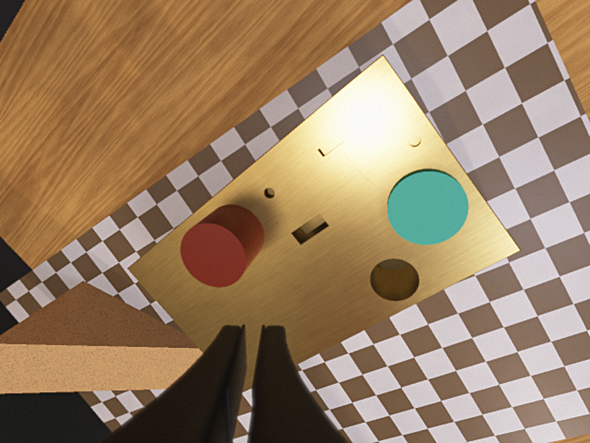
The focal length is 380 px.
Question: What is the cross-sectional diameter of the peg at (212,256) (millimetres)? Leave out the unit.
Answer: 37

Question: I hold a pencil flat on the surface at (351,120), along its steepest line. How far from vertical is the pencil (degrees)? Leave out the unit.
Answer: 90

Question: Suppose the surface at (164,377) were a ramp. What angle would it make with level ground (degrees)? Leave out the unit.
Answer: 34

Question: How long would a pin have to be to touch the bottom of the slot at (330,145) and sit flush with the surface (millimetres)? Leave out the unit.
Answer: 6

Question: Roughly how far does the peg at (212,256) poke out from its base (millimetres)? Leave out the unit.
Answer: 32

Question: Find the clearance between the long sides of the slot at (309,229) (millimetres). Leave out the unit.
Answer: 9

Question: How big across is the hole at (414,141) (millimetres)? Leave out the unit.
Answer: 6

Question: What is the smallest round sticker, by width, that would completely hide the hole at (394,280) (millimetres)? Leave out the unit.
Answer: 27

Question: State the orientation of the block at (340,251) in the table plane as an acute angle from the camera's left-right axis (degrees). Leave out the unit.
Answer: 39

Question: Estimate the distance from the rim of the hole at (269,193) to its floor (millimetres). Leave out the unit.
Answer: 7

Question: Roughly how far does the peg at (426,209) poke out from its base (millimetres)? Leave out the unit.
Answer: 7

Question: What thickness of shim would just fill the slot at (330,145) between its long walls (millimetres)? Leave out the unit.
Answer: 5

